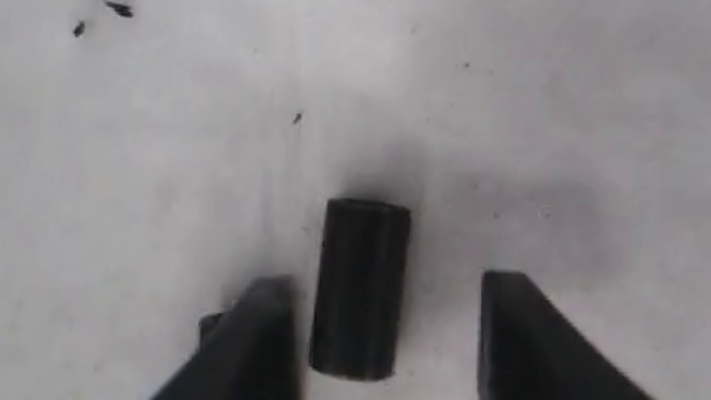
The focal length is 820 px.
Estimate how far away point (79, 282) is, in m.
0.18
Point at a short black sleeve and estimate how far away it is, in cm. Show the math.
Position in the image: (358, 287)
Opposite edges: (349, 378), (371, 201)
Size in the image = sqrt((371 - 349)^2 + (378 - 201)^2) = 178 px
True size ≈ 3.4 cm
Depth = focal length * true size / size in the image = 820 * 3.4 / 178 = 15.7 cm
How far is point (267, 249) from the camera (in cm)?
17.7
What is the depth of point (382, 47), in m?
0.18
